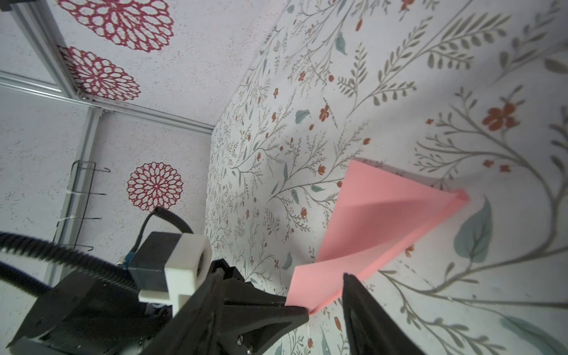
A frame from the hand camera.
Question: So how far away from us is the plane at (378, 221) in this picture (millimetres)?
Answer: Approximately 154 millimetres.

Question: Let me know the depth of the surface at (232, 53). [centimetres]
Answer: I'd estimate 50.0 centimetres.

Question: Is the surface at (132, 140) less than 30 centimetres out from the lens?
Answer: nope

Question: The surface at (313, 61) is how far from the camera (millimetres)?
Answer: 254 millimetres or so.

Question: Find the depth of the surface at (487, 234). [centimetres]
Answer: About 10.4 centimetres.

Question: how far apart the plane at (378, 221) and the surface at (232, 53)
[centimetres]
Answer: The distance is about 51.0 centimetres.

